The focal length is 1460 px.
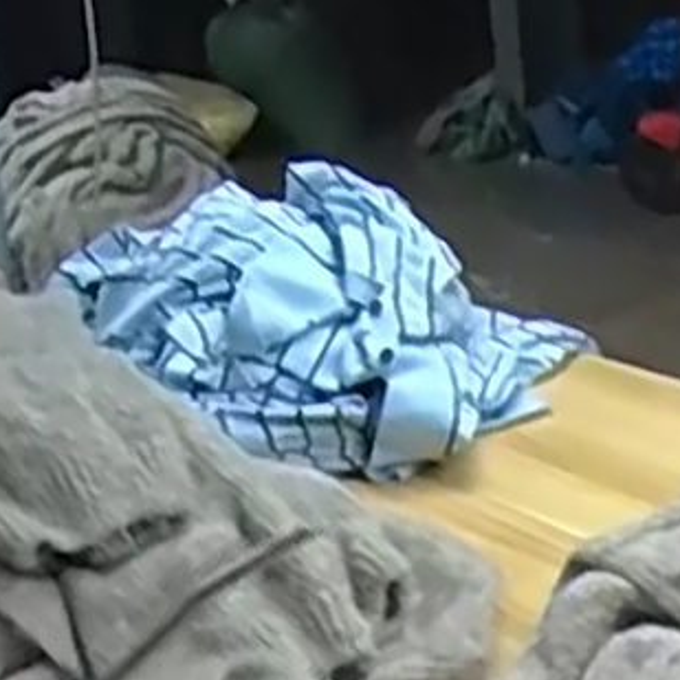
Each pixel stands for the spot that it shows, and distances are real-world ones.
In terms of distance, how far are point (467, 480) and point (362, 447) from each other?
4.21 inches

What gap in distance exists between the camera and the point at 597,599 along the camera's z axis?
0.930m

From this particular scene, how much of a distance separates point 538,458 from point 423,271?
20.3 cm

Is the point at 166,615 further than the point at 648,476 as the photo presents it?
No

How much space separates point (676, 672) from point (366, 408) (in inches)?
18.64

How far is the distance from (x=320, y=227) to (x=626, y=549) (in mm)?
535

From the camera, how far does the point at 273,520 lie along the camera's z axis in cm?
92.7

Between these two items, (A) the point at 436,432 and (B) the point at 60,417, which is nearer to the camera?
(B) the point at 60,417

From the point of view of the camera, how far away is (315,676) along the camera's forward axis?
0.869 m

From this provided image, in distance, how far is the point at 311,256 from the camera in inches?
53.44

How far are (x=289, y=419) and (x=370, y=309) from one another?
0.125 m

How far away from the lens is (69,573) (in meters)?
0.879

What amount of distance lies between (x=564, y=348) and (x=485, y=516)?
0.977 feet

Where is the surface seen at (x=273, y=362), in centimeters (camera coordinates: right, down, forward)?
(-5.8, 1.9, 128.5)

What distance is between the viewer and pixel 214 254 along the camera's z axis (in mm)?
1357

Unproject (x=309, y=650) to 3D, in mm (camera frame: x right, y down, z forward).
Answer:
(-19, 182, 884)

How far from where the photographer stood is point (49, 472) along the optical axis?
0.906 meters

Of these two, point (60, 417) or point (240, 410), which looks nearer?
point (60, 417)

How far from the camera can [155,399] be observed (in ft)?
3.237

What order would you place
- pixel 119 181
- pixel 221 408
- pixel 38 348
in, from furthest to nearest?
pixel 119 181 → pixel 221 408 → pixel 38 348

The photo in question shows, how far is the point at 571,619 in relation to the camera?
3.061 feet

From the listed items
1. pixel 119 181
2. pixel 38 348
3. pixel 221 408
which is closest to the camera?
pixel 38 348

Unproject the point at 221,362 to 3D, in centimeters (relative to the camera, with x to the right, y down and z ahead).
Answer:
(-10.4, 1.9, 128.6)
